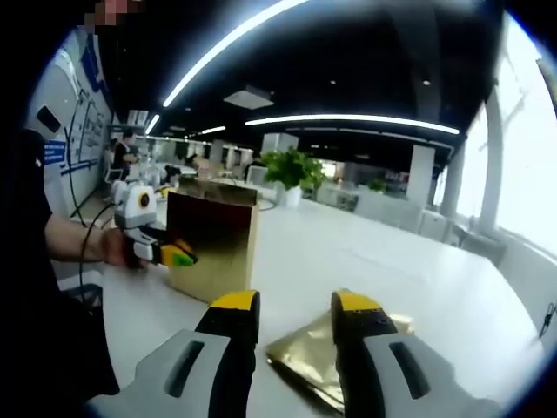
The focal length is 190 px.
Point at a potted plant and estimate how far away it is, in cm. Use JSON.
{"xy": [297, 171], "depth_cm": 92.9}
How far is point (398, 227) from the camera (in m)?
1.035
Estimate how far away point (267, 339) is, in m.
0.187
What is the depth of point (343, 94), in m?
3.076
